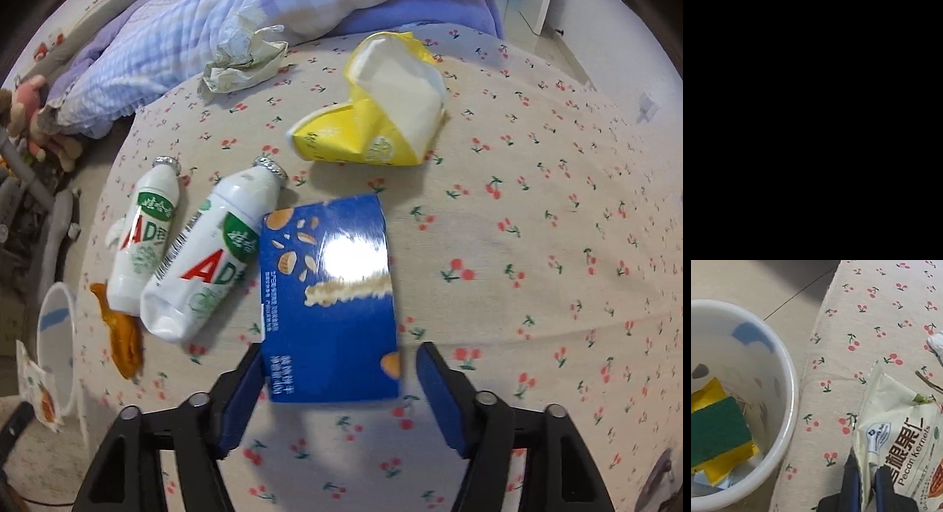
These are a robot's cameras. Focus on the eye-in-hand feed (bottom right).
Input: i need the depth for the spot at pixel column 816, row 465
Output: Approx. 0.193 m.
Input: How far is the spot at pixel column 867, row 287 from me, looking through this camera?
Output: Approx. 0.284 m.
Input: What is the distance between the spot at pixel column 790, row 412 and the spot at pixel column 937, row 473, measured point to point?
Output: Approx. 0.121 m.
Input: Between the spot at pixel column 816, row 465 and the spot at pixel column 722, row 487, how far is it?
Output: Approx. 0.173 m.
